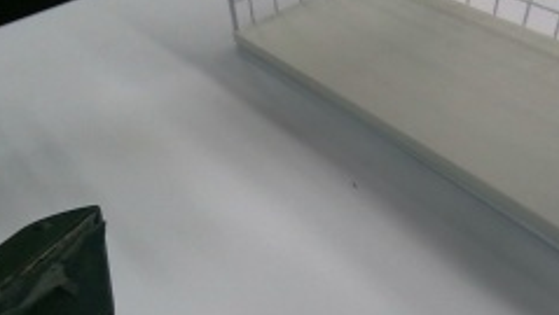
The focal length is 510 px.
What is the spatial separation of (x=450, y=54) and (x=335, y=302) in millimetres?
201

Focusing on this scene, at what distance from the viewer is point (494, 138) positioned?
0.283 metres

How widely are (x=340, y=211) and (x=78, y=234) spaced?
0.675 ft

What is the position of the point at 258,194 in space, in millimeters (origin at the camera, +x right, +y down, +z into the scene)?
(-12, 22, 292)

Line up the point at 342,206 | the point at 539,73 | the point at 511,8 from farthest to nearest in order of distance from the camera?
1. the point at 511,8
2. the point at 539,73
3. the point at 342,206

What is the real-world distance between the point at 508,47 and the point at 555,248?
0.541 ft

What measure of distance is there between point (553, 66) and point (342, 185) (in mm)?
167

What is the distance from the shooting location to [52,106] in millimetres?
381

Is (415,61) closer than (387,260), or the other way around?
(387,260)

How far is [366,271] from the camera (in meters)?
0.245

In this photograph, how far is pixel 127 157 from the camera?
0.329 m

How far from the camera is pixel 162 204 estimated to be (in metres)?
0.295

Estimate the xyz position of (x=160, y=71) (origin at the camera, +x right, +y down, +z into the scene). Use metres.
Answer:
(-0.090, -0.065, 0.399)

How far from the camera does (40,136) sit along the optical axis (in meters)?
0.356

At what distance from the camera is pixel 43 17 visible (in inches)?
19.29

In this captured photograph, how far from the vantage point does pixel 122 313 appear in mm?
244

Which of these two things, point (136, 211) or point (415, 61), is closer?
point (136, 211)

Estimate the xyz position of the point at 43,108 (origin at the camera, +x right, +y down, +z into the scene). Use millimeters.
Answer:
(-169, -35, 378)

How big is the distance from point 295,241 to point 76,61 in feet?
0.863

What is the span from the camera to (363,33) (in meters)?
0.380

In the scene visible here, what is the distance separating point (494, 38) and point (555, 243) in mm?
177

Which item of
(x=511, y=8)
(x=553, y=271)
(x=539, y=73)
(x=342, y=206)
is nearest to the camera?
(x=553, y=271)

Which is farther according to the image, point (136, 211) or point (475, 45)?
point (475, 45)
